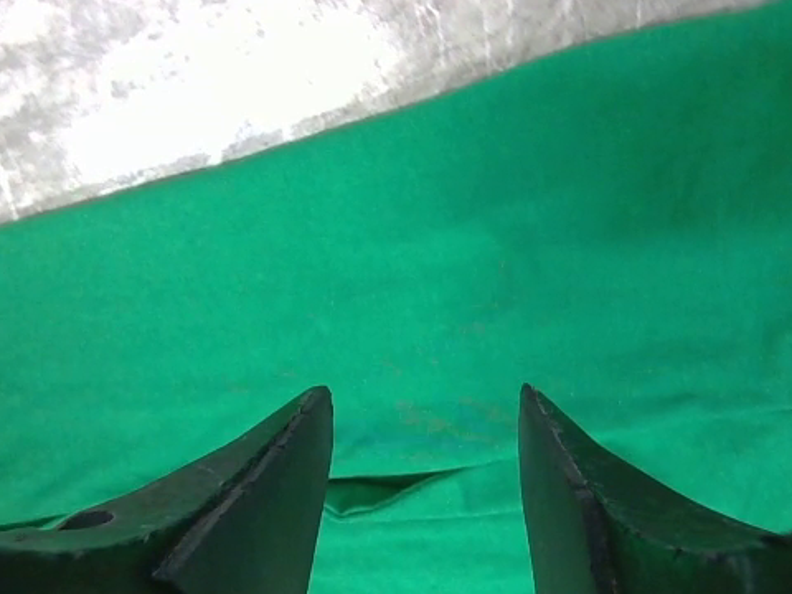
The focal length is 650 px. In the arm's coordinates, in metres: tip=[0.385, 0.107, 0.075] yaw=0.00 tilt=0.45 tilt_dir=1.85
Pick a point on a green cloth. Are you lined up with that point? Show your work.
Green cloth: at (642, 226)
Going straight down, the gripper lands at: (457, 300)
Offset right in the image ≈ 0.054 m
Offset up in the image ≈ 0.026 m
Image right, in the arm's axes = (cos(yaw), sin(yaw)) = (cos(0.00), sin(0.00)) = (1.000, 0.000)
Image up, in the arm's axes = (-sin(yaw), cos(yaw)) = (0.000, 1.000)
Move = offset right × image right + offset up × image up = 0.054 × (1.000, 0.000) + 0.026 × (0.000, 1.000) = (0.054, 0.026) m
Target = tip + move = (0.385, 0.107) + (0.054, 0.026) = (0.439, 0.133) m
Length of the move = √(0.054² + 0.026²) = 0.060 m
Lined up (within 0.02 m)? 0.060 ≥ 0.02, so no
